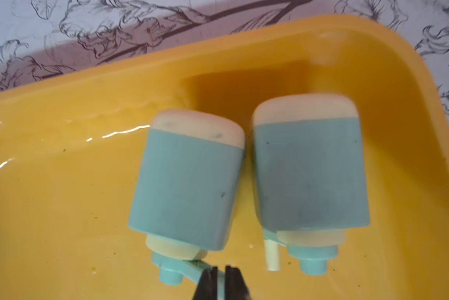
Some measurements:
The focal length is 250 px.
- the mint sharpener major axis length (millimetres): 88
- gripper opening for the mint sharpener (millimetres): 53
